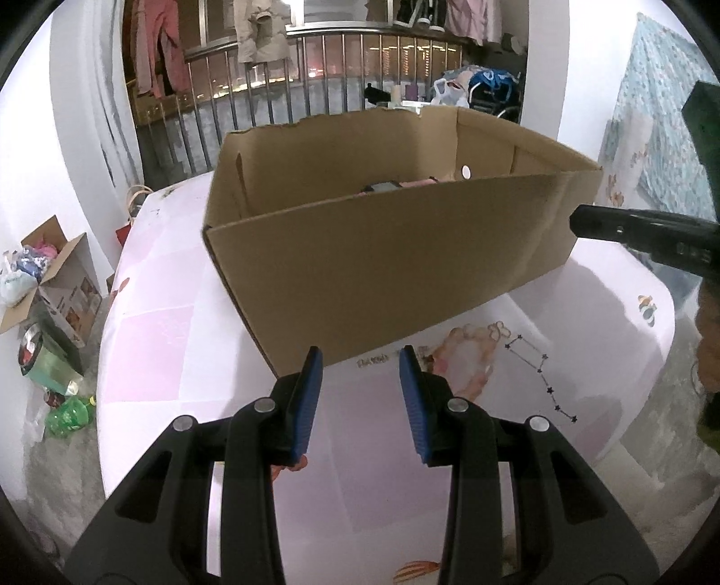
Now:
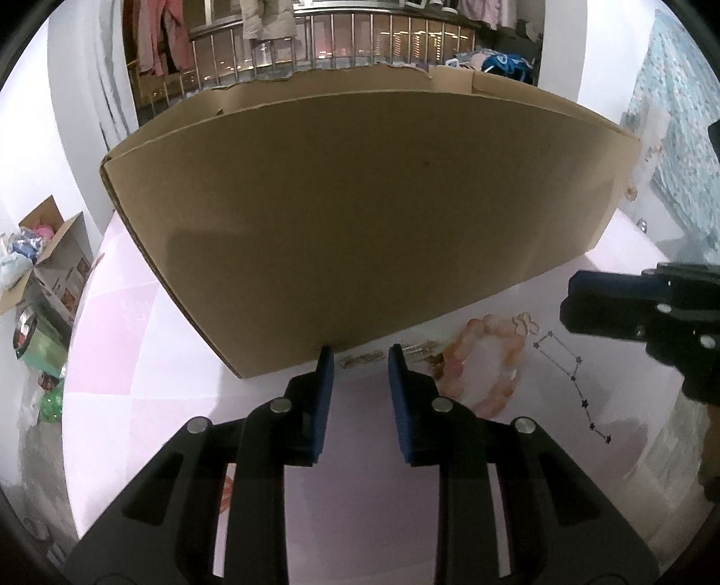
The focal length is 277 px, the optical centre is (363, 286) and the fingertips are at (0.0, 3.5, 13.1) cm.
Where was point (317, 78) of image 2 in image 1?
[322, 124]
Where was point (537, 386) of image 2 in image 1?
[507, 377]
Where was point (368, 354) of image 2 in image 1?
[376, 357]
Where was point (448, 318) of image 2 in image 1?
[437, 328]
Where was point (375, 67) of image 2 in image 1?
[368, 103]
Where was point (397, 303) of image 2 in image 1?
[396, 319]
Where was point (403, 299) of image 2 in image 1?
[400, 316]
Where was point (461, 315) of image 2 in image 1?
[446, 325]
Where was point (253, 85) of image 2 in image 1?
[265, 130]
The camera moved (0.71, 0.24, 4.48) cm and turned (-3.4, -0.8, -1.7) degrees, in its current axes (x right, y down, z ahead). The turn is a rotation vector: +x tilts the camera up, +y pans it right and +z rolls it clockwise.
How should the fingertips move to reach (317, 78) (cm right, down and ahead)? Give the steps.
In image 1: (322, 124)
Lens distortion: too large to triangulate
Estimated depth ≈ 19.4 cm
Right of the camera ≈ -4.1 cm
Down from the camera ≈ -18.8 cm
From the fingertips = (right, down, depth) - fingertips = (-4.1, -18.8, 19.4) - (0.0, 3.5, 13.1) = (-4.1, -22.3, 6.3) cm
Between the fingers? no
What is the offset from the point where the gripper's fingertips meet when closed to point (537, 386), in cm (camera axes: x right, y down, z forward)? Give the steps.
In image 1: (507, 377)
Lens distortion: too large to triangulate
Estimated depth ≈ 11.2 cm
Right of the camera ≈ 8.7 cm
Down from the camera ≈ 5.0 cm
From the fingertips = (right, down, depth) - fingertips = (8.7, 5.0, 11.2) - (0.0, 3.5, 13.1) = (8.7, 1.5, -1.9) cm
Between the fingers? no
